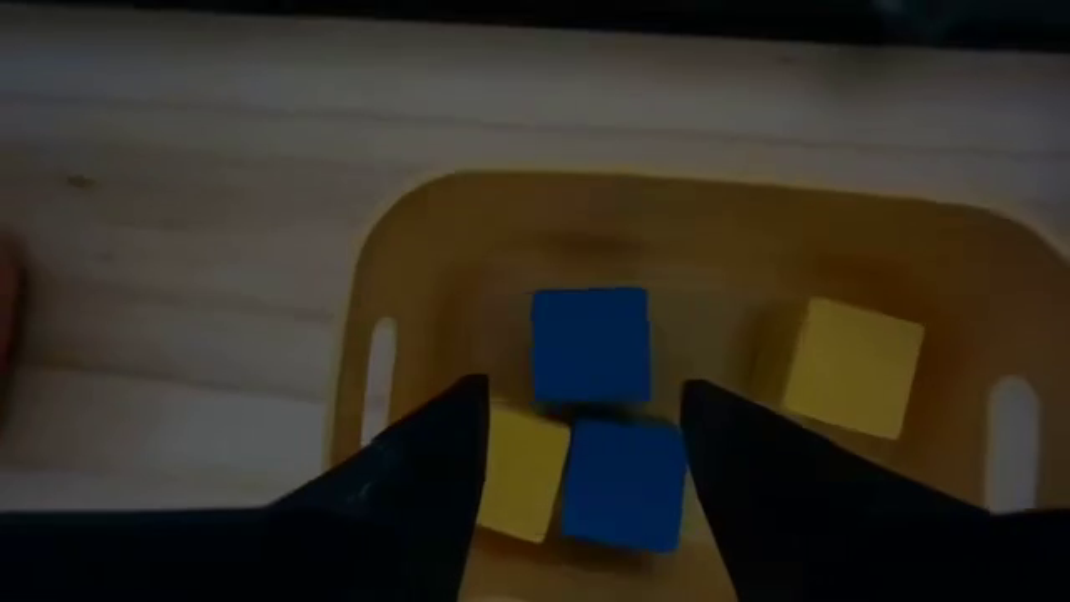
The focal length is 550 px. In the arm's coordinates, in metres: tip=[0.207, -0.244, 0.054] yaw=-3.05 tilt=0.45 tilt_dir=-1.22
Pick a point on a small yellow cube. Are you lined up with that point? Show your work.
Small yellow cube: at (529, 440)
Where the gripper would land: (595, 384)
Offset right in the image ≈ -0.017 m
Offset up in the image ≈ -0.014 m
Image right, in the arm's axes = (cos(yaw), sin(yaw)) = (cos(-3.05), sin(-3.05)) = (-0.996, -0.091)
Image up, in the arm's axes = (-sin(yaw), cos(yaw)) = (0.091, -0.996)
Move = offset right × image right + offset up × image up = -0.017 × (-0.996, -0.091) + (-0.014) × (0.091, -0.996) = (0.016, 0.015) m
Goal = tip + move = (0.207, -0.244) + (0.016, 0.015) = (0.223, -0.229) m
Distance to move = √(0.016² + 0.015²) = 0.022 m
Lined up (within 0.02 m)? 0.022 ≥ 0.02, so no
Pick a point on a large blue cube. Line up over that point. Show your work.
Large blue cube: at (589, 323)
Where the gripper would land: (595, 384)
Offset right in the image ≈ -0.002 m
Offset up in the image ≈ 0.016 m
Image right, in the arm's axes = (cos(yaw), sin(yaw)) = (cos(-3.05), sin(-3.05)) = (-0.996, -0.091)
Image up, in the arm's axes = (-sin(yaw), cos(yaw)) = (0.091, -0.996)
Move = offset right × image right + offset up × image up = -0.002 × (-0.996, -0.091) + 0.016 × (0.091, -0.996) = (0.003, -0.016) m
Goal = tip + move = (0.207, -0.244) + (0.003, -0.016) = (0.210, -0.260) m
Distance to move = √(0.003² + (-0.016)²) = 0.016 m
Lined up already (within 0.02 m)? 0.016 < 0.02, so yes
